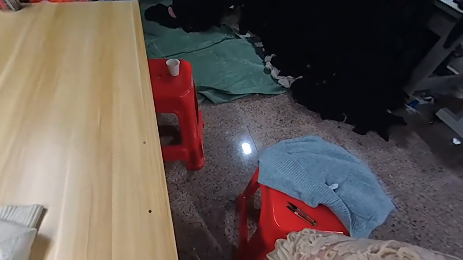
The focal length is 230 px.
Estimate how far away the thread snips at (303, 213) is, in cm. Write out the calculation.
Opposite edges: (288, 204), (316, 225)
Physical size ≈ 10.7 cm
Size in the image = sqrt((316 - 288)^2 + (225 - 204)^2) = 35 px
Depth = focal length * physical size / size in the image = 230 * 10.7 / 35 = 70.3 cm
